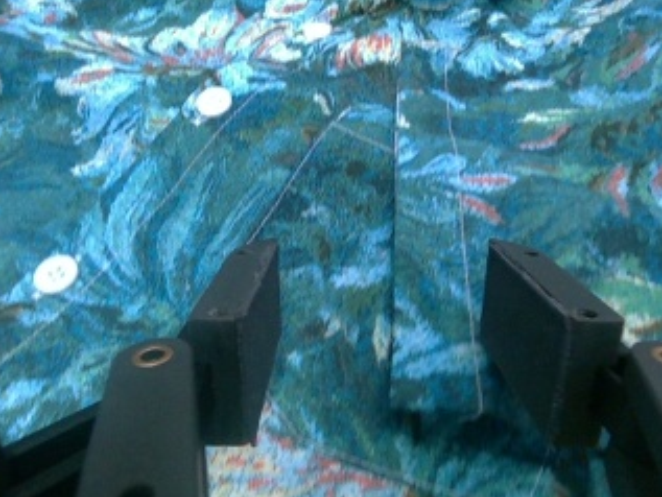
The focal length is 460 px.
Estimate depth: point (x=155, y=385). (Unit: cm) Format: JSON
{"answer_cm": 6.2}
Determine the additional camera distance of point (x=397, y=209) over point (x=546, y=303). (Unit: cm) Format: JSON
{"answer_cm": 6.5}
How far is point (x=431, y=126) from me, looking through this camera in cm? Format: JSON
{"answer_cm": 15.6}
